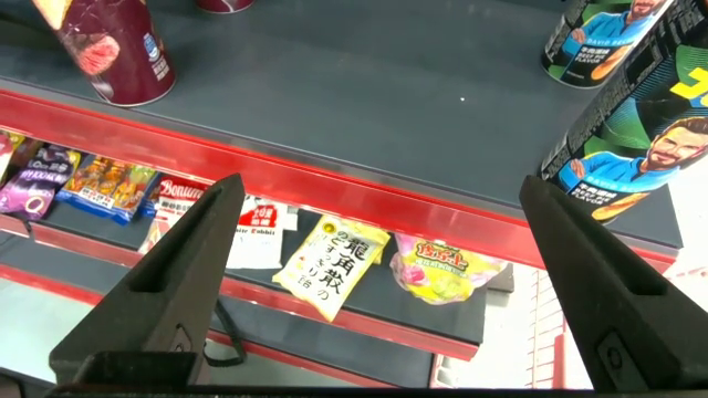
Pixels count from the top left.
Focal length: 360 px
The depth at the point at column 545, row 165 is 27.5 cm.
The depth at the point at column 282, row 166 is 28.4 cm.
The depth at the point at column 394, row 138 is 30.2 cm.
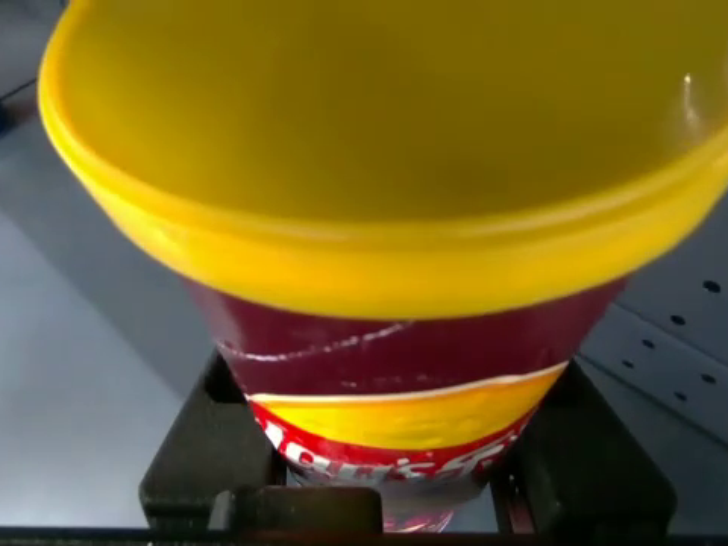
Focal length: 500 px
The depth at the point at column 61, row 342 is 28.6 cm.
The depth at the point at column 137, row 302 is 30.0 cm.
The depth at the point at column 103, row 322 is 29.3 cm.
